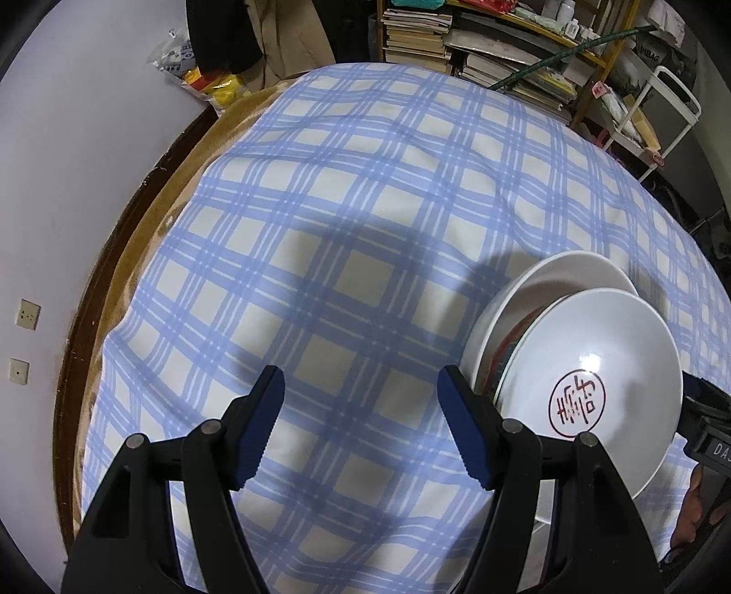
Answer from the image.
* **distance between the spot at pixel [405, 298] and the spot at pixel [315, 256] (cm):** 6.4
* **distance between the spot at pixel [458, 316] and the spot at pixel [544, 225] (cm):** 11.4
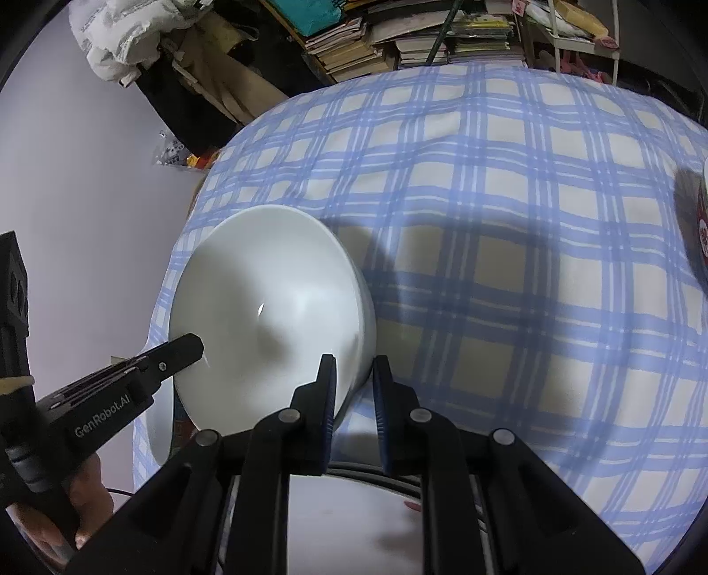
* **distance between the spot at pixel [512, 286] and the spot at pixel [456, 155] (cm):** 9.7
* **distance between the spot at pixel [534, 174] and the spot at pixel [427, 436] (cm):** 16.5
